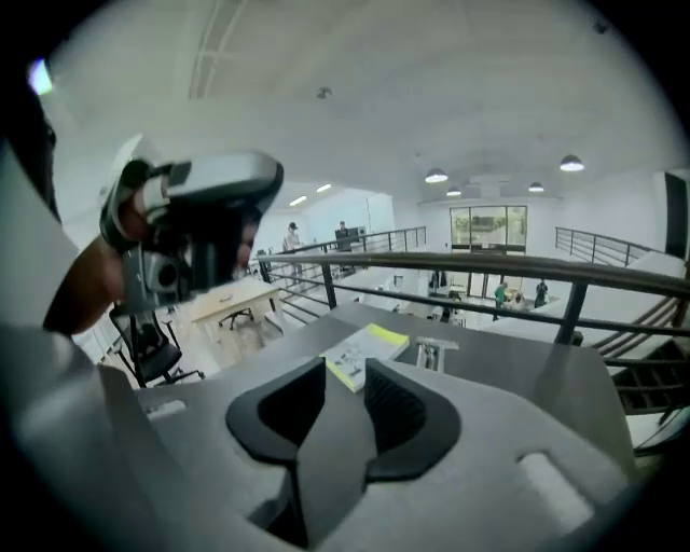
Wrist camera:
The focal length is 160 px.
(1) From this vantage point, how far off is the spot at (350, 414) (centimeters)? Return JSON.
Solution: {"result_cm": 32.8}
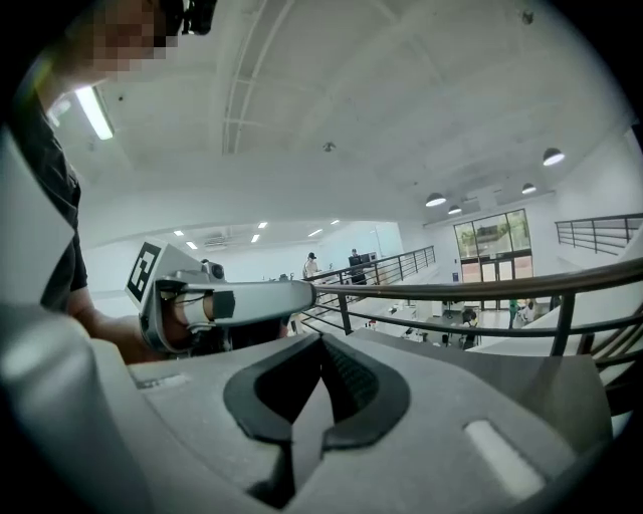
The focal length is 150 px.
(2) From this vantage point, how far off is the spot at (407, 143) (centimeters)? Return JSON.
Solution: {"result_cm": 278.1}
